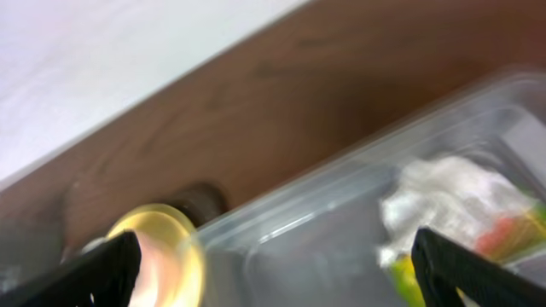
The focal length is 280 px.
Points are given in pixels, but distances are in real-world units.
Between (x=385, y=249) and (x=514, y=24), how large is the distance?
287 millimetres

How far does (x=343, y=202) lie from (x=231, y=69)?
0.275m

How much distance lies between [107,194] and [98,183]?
35 millimetres

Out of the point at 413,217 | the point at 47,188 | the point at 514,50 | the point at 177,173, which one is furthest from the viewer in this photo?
the point at 47,188

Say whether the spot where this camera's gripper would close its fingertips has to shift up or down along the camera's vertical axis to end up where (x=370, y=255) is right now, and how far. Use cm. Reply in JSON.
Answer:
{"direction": "down", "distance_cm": 6.8}

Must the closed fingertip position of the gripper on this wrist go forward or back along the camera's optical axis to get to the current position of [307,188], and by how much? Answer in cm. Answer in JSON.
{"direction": "forward", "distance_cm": 15.5}

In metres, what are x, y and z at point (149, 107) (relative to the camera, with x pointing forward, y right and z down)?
(0.489, -0.214, -0.079)

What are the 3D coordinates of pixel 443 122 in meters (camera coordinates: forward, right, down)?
(0.214, 0.134, -0.023)

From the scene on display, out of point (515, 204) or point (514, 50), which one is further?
point (514, 50)

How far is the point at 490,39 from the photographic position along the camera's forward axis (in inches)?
12.08

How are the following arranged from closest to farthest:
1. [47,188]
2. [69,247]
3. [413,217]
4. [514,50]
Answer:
[413,217] → [514,50] → [69,247] → [47,188]

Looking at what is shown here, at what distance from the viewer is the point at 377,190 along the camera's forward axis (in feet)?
0.962

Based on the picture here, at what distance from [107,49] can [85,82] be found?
77 mm

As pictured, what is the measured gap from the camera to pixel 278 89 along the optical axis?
395 millimetres

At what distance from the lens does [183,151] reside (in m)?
0.424

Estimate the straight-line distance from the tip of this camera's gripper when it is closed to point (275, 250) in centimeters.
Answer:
23.1

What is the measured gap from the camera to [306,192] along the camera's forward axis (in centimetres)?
26.1

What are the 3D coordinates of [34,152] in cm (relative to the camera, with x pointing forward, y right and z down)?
(53.5, -46.1, 0.0)

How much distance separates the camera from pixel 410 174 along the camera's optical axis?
0.859 ft

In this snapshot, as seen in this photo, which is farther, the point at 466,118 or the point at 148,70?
the point at 148,70

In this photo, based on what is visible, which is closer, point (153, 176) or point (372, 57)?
point (372, 57)

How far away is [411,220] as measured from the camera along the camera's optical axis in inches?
9.93

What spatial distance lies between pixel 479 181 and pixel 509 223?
3.9cm

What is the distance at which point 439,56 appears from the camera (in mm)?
323

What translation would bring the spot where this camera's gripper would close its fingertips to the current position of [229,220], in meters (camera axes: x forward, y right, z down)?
(0.149, -0.036, 0.025)

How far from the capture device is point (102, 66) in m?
0.424

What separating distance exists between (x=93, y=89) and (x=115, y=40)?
108 millimetres
